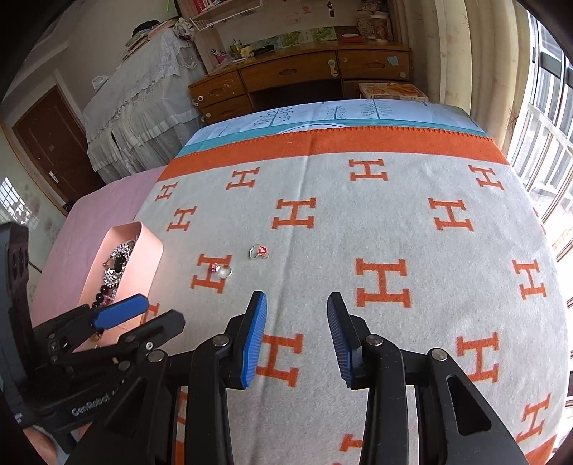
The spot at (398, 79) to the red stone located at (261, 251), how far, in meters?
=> 1.053 m
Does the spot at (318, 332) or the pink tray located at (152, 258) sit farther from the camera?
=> the pink tray located at (152, 258)
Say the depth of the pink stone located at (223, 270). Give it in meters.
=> 0.221 m
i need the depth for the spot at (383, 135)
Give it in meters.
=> 0.288 m
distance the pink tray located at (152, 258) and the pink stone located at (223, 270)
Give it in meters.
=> 0.114 m
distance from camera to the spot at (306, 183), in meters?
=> 0.262 m
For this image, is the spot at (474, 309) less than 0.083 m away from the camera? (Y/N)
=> N
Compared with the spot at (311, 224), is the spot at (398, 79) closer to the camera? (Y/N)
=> N
